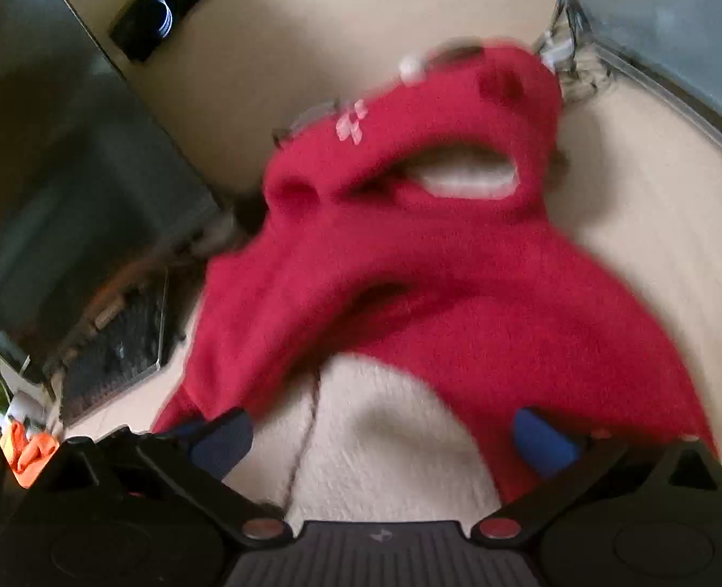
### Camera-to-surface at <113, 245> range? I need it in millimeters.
432 mm or so.

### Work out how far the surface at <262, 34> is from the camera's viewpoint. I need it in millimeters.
Its depth is about 420 mm.

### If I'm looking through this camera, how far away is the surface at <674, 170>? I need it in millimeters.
I'd estimate 208 mm.

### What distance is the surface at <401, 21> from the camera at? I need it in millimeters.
393 mm from the camera.

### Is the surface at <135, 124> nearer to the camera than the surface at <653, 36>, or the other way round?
It looks like the surface at <653, 36> is nearer.

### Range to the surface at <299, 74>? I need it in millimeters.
Roughly 456 mm from the viewpoint.

